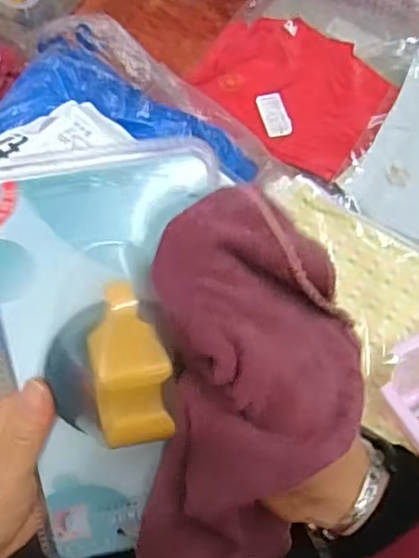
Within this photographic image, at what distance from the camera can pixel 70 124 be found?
733 millimetres

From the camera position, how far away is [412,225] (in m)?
0.836

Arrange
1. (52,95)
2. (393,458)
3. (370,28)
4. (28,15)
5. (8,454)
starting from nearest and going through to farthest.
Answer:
(8,454) → (393,458) → (52,95) → (28,15) → (370,28)

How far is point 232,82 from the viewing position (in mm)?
931

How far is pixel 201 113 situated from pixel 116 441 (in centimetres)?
61.3

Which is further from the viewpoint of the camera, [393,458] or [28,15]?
[28,15]

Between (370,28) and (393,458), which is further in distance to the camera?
(370,28)

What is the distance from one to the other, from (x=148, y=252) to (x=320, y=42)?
0.785 metres

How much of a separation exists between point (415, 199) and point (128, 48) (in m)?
0.427

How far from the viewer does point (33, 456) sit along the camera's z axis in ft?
0.888

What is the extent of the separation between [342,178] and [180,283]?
0.630 metres

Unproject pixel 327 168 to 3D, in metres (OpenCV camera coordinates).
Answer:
(0.162, -0.148, 0.889)

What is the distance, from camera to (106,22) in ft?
2.667

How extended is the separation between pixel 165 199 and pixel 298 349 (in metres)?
0.093

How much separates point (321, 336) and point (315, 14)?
83.7cm

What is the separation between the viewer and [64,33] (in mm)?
815

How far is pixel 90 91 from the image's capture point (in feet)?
2.620

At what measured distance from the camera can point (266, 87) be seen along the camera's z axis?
92.0 cm

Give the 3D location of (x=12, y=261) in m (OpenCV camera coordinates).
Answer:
(-0.083, -0.006, 0.252)

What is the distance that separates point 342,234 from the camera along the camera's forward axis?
72.3cm

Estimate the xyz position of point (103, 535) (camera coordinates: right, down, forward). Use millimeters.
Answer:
(-60, 145, 318)

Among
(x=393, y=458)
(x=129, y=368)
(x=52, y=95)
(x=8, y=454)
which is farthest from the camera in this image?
(x=52, y=95)

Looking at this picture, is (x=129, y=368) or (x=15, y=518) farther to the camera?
(x=15, y=518)
